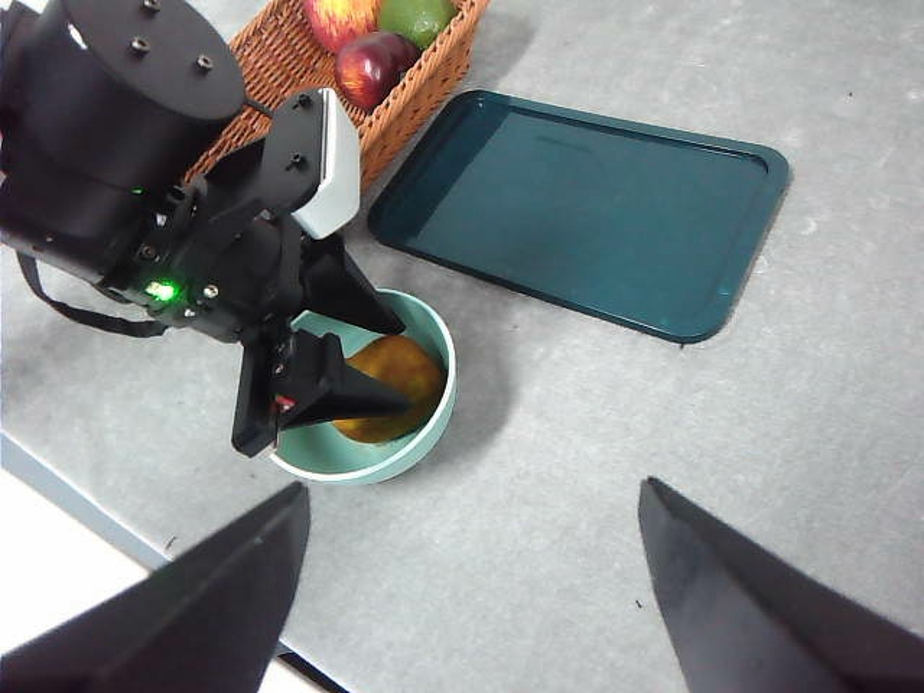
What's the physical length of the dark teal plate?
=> Around 10.6 inches.
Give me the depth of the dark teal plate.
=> Around 18.0 inches.
